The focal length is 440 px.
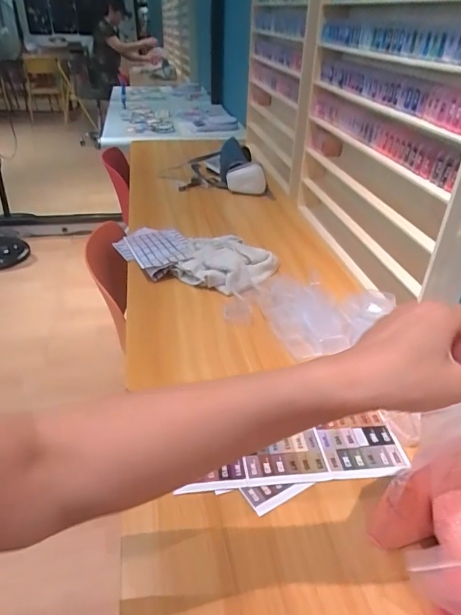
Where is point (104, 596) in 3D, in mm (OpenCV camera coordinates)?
(-297, 683, 1035)

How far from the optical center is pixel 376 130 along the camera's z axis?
0.76m

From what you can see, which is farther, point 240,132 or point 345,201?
point 240,132

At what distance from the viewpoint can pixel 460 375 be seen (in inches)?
11.55

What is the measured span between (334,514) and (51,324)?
1.88 metres

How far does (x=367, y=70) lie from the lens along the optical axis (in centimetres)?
77.4

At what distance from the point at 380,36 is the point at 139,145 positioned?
1.11m

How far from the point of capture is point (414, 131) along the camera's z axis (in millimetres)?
657

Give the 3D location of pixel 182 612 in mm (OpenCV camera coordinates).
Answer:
(-41, 259, 372)

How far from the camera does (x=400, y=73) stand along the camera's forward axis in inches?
26.97

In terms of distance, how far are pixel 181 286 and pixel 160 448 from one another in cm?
55.8

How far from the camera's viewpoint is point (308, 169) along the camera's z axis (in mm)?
1067

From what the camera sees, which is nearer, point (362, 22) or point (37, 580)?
point (362, 22)

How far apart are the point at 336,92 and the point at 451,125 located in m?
0.39

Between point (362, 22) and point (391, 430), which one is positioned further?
point (362, 22)

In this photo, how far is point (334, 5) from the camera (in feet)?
2.79

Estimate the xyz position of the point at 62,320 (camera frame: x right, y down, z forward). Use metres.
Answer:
(-0.754, 0.058, 1.980)

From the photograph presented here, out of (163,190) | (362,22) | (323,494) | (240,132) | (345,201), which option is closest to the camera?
(323,494)

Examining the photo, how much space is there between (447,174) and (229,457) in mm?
505

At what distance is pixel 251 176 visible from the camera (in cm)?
116.4

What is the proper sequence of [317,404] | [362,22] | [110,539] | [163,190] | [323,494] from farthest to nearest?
1. [163,190]
2. [110,539]
3. [362,22]
4. [323,494]
5. [317,404]

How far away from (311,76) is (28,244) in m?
1.96

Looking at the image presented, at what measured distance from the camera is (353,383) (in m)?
0.28
